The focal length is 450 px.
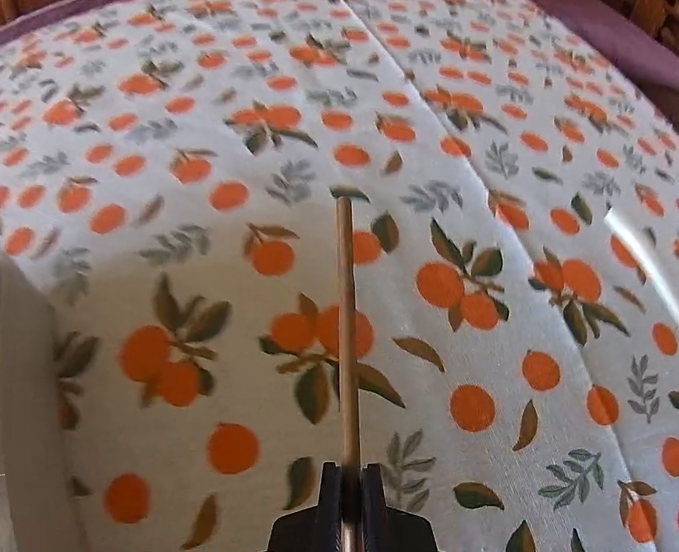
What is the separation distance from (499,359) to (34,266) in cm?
24.8

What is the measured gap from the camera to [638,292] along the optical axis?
0.226m

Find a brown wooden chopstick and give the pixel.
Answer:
[347,337]

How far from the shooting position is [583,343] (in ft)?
0.664

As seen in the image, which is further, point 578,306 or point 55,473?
point 578,306

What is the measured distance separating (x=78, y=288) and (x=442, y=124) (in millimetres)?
246

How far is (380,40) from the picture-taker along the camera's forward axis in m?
0.368

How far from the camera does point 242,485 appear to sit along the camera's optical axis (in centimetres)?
15.5

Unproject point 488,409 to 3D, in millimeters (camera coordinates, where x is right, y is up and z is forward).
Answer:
(65, -56, 179)

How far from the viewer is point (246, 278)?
0.210 meters

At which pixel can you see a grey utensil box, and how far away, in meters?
(17, 454), 0.115 meters

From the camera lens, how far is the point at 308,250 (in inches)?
8.72

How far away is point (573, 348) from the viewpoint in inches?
7.88

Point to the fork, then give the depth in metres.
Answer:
(660,293), 0.229 metres

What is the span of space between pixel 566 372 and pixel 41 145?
36.9cm

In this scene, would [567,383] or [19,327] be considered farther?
[567,383]

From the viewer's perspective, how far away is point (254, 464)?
6.33 inches

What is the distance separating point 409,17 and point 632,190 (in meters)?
0.279

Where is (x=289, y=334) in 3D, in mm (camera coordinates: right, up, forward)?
(-22, -25, 194)

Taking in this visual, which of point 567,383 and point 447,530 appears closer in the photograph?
point 447,530
